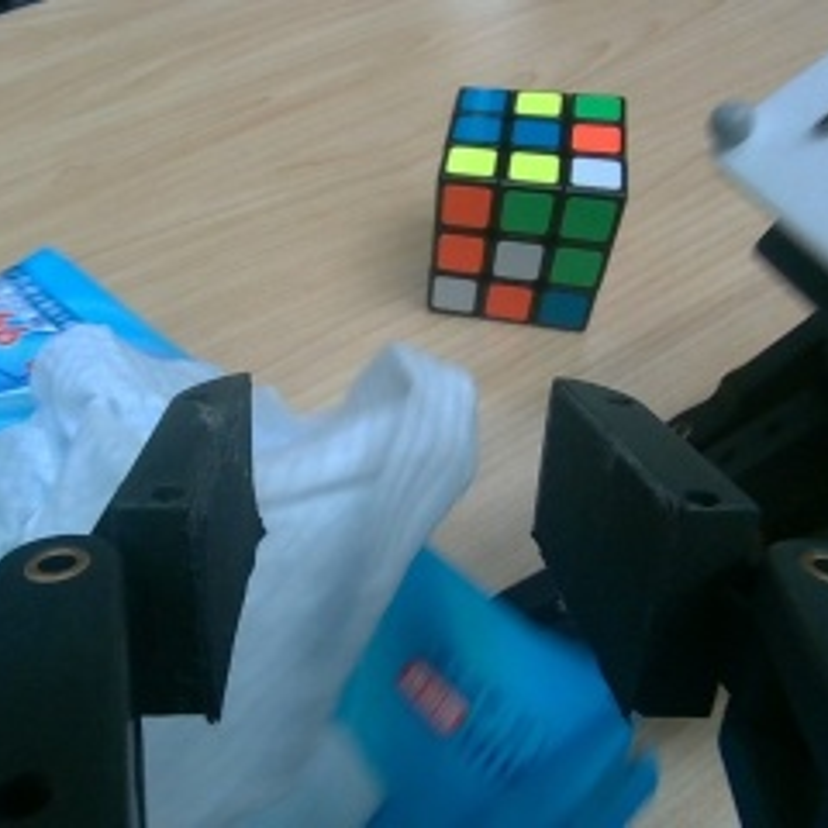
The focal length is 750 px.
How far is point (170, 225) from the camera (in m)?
0.314
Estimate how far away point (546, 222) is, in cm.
22.9
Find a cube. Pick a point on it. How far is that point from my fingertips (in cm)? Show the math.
Where the fingertips would meet: at (395, 464), depth ≈ 11.4 cm
Cube: at (533, 174), depth ≈ 22.4 cm
Ahead = object depth - fingertip depth = 22.4 - 11.4 = 11.0 cm
Right of the fingertips ≈ 5.1 cm
Down from the fingertips ≈ -8.0 cm
Total distance = sqrt(ahead^2 + right^2 + down^2) = sqrt(11.0^2 + 5.1^2 + (-8.0)^2) = 14.5 cm
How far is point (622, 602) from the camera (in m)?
0.081
